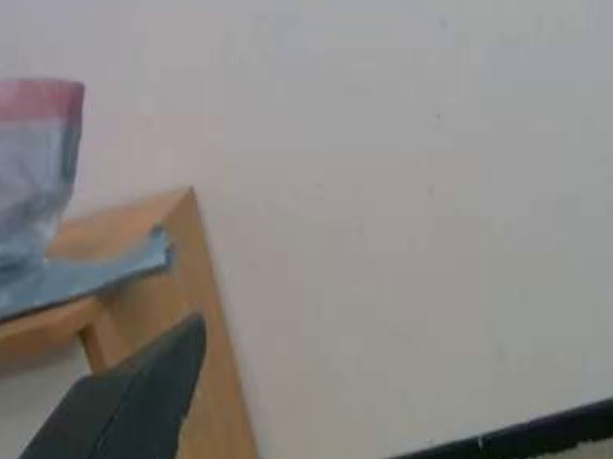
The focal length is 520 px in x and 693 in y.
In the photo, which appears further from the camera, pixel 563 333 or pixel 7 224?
pixel 563 333

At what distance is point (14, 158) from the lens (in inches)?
18.30

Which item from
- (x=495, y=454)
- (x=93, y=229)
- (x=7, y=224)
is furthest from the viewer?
(x=495, y=454)

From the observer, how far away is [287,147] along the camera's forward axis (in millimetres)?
731

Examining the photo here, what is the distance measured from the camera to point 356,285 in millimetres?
775

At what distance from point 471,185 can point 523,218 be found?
0.297 feet

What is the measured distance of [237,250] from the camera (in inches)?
30.32

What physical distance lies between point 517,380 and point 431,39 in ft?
1.41

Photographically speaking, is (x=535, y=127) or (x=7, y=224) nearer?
(x=7, y=224)

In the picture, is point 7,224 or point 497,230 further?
point 497,230

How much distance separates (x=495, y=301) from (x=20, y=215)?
2.015 ft

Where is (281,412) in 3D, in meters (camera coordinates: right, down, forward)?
(-0.037, 0.219, 0.832)

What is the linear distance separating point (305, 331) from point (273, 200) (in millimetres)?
161

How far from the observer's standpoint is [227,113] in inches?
28.53

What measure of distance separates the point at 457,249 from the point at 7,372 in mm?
559

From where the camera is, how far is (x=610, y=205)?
2.373 feet

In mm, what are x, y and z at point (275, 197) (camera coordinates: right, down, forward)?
(-41, -33, 749)

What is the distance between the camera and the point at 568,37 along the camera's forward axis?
26.44 inches

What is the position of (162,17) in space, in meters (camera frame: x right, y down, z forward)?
(-0.179, -0.202, 0.700)

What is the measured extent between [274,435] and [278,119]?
0.38m

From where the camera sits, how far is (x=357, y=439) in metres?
0.84

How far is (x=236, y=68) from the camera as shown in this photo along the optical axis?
0.71 m

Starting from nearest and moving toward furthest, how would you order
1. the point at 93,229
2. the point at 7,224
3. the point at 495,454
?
1. the point at 7,224
2. the point at 93,229
3. the point at 495,454
